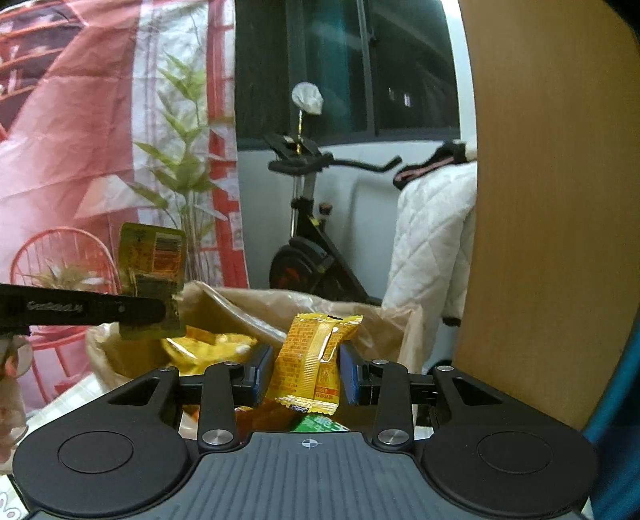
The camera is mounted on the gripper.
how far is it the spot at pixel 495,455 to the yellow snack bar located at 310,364 8.8 centimetres
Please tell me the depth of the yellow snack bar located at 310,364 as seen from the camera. 12.4 centimetres
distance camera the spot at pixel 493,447 4.7 centimetres
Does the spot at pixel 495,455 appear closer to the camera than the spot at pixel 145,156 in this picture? yes
